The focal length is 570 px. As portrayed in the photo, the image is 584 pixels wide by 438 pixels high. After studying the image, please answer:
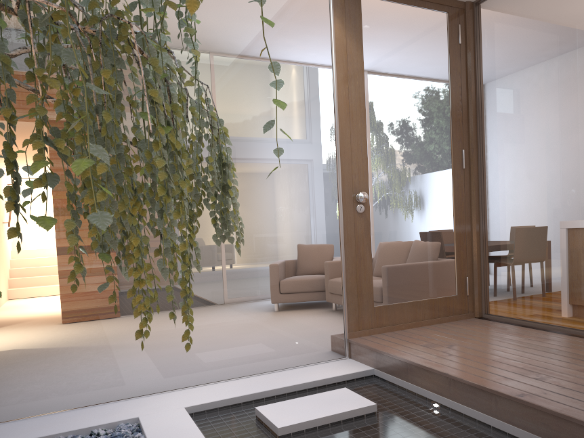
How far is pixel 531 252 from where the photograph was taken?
372cm

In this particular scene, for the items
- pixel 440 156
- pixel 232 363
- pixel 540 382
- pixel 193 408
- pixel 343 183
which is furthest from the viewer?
pixel 440 156

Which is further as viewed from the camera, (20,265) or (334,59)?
(334,59)

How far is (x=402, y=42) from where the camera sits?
4170 mm

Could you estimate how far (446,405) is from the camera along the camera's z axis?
2.78 metres

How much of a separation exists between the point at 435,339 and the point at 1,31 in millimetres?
2821

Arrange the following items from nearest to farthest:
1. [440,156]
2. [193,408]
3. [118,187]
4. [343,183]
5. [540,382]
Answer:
[118,187]
[540,382]
[193,408]
[343,183]
[440,156]

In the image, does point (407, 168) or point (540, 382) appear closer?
point (540, 382)

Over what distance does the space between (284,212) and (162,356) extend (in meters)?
1.10

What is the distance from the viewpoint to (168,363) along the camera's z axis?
3624 millimetres

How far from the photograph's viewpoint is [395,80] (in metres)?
4.15

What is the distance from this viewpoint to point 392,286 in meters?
4.09

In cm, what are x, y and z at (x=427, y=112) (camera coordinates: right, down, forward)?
(97, -81, 422)

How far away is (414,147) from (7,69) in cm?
329

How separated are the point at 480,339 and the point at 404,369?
61cm

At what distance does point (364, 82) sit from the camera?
4055 mm

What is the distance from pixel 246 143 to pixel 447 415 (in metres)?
2.09

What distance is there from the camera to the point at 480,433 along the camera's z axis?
7.77ft

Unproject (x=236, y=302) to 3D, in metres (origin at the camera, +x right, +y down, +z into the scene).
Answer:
(-0.32, 0.52, 3.75)

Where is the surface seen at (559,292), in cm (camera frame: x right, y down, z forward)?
(173, 47, 345)

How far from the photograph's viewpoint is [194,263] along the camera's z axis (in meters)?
1.73

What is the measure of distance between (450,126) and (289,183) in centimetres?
133

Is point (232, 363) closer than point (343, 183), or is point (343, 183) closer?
point (232, 363)
